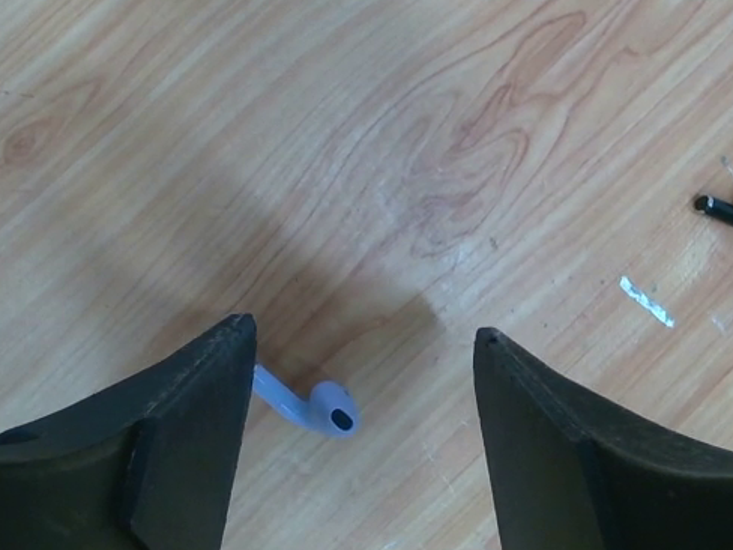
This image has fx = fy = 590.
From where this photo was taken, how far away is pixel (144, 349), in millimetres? Looks like 147 mm.
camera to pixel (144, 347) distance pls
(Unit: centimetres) I'd say 14.7 cm.
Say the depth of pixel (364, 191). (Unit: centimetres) Close to 15.5 cm.
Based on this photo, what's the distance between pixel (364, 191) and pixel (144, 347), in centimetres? Looks like 6.9 cm.
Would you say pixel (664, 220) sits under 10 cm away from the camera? No.
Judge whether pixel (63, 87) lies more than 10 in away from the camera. No.
